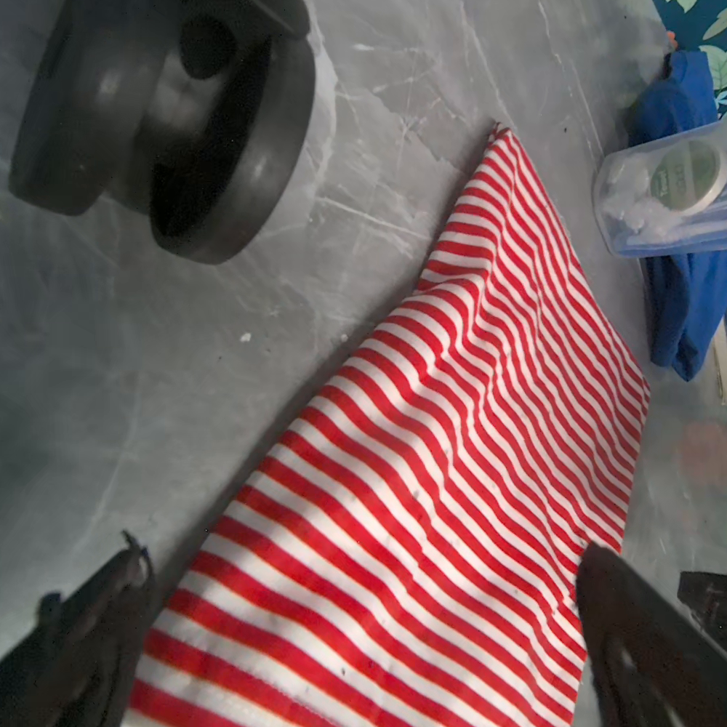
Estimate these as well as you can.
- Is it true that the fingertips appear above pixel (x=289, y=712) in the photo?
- Yes.
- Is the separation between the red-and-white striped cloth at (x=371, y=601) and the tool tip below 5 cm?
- no
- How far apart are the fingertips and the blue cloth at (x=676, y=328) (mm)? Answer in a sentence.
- From the end effector fingertips to the blue cloth at (x=676, y=328) it is 386 mm.
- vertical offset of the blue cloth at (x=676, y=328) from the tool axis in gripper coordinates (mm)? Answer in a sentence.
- The gripper's vertical error to the blue cloth at (x=676, y=328), expressed in its own frame, is 107 mm down.
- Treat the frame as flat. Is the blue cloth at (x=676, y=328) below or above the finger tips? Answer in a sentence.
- In the frame, the blue cloth at (x=676, y=328) is above the finger tips.
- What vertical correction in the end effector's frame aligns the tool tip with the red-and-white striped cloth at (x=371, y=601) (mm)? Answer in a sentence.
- The up/down offset of the red-and-white striped cloth at (x=371, y=601) from the tool axis, in the tool frame, is 64 mm down.
